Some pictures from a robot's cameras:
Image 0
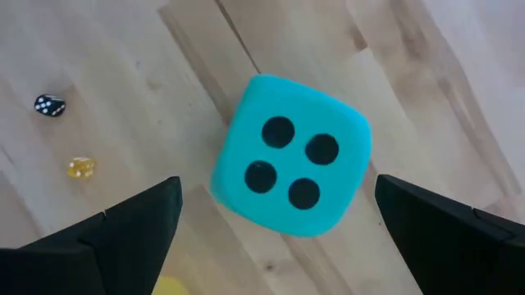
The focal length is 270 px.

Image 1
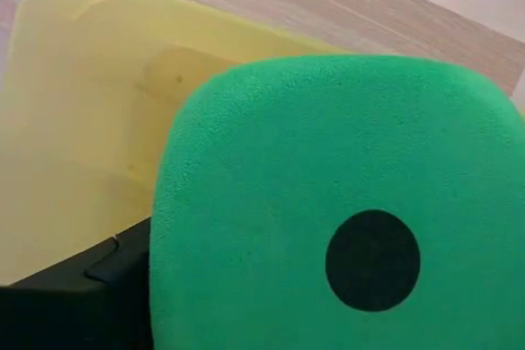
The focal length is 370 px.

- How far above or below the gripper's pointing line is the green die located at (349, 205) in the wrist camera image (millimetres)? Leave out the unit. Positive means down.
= -24
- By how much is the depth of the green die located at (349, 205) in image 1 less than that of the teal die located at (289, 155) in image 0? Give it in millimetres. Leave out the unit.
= 78
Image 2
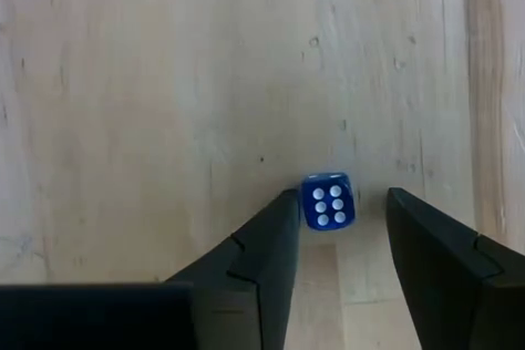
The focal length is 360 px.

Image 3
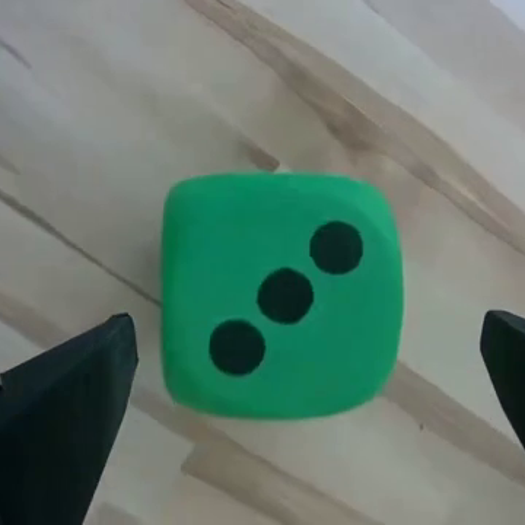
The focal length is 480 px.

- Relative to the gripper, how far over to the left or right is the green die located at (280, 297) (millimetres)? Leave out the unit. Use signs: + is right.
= -10
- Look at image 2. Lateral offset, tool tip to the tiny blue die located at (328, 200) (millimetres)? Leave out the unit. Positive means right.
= -8
